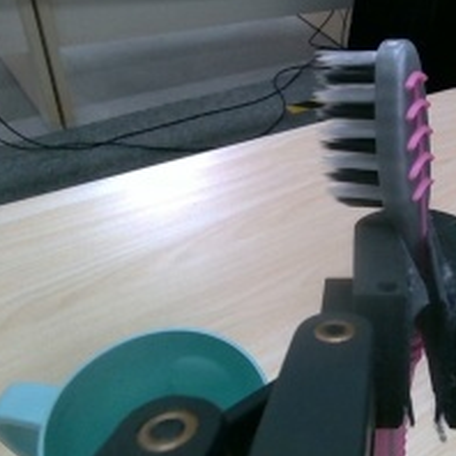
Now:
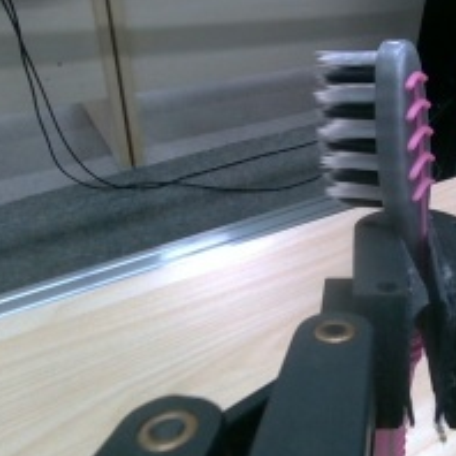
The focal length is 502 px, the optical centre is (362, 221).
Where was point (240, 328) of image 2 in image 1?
[143, 242]
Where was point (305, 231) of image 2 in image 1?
[215, 156]
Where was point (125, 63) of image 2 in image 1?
[46, 13]
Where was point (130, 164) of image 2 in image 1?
[60, 125]
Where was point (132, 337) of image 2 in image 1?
[28, 252]
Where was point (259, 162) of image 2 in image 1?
[198, 121]
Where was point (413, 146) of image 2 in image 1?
on the gripper
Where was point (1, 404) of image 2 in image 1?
out of view
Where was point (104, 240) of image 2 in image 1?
hidden
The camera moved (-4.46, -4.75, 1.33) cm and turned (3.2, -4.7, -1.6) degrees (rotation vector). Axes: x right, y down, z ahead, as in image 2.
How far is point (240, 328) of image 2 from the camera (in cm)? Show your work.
In image 1: (143, 242)
Lens distortion: small
Corrected for the turn = (143, 242) rotated by (-3.2, 4.7, 1.6) degrees = (189, 264)
Parallax in y = 264 − 328 = -64 px
Pixels from centre = 264 − 221 = 43 px
Depth = (focal length × move down − pixels from centre × move ahead) / parallax = (502 × (-4.75) − 43 × 1.33) / (-64) = (-2384.5 − 57.19) / (-64) = -2441.69 / (-64) = 38.2 cm
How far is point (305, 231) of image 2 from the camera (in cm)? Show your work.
In image 1: (215, 156)
Lens distortion: small
Corrected for the turn = (215, 156) rotated by (-3.2, 4.7, 1.6) degrees = (261, 182)
Parallax in y = 182 − 231 = -49 px
Pixels from centre = 182 − 221 = -39 px
Depth = (focal length × move down − pixels from centre × move ahead) / parallax = (502 × (-4.75) − (-39) × 1.33) / (-49) = (-2384.5 − (-51.87)) / (-49) = -2332.63 / (-49) = 47.6 cm
